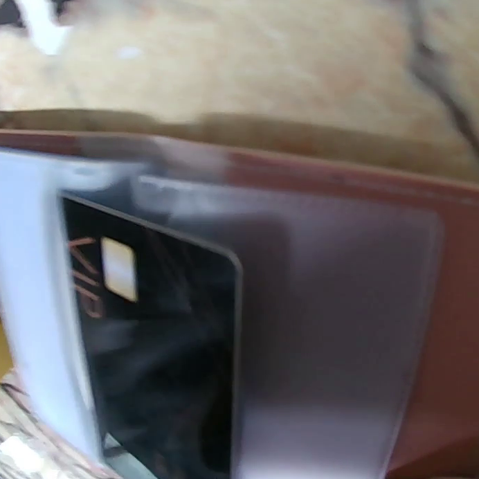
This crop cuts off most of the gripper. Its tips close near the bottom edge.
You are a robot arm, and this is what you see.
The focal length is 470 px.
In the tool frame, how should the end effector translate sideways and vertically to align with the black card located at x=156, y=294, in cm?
left by 2.3 cm, up by 3.7 cm
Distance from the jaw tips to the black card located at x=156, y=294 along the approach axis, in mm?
~14 mm
